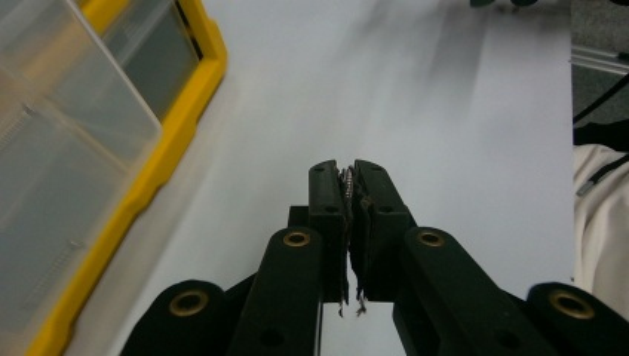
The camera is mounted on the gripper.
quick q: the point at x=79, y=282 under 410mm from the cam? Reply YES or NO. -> YES.
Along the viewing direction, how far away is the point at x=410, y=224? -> The depth is 7.9cm.
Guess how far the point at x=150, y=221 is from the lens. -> Estimated at 23.8cm.
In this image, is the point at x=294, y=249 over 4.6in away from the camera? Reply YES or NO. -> NO.
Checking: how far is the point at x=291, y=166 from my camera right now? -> Around 25.4cm.
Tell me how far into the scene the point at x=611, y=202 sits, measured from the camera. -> 25.4cm from the camera.
